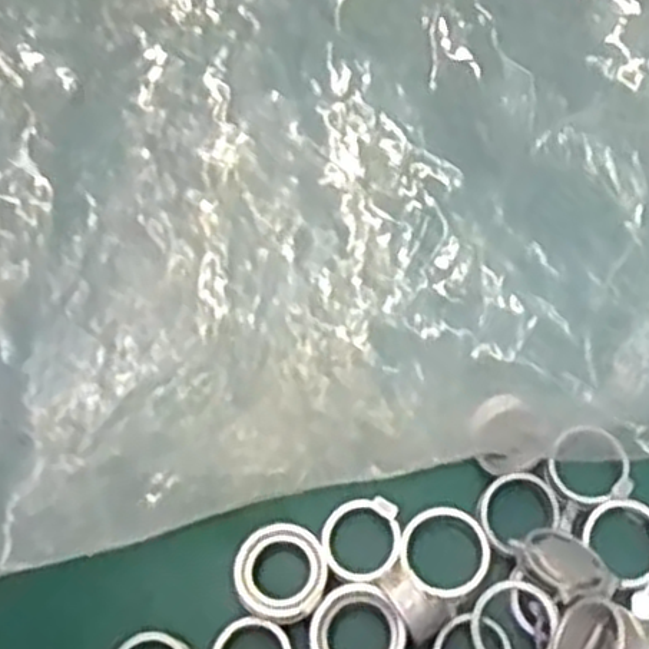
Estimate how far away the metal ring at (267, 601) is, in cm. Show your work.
Edges: (282, 523), (282, 624)
Physical size ≈ 3.1 cm
Size in the image = 624 - 523 = 101 px
Focal length ≈ 1010 px
Depth = focal length * physical size / size in the image = 1010 * 3.1 / 101 = 31.0 cm
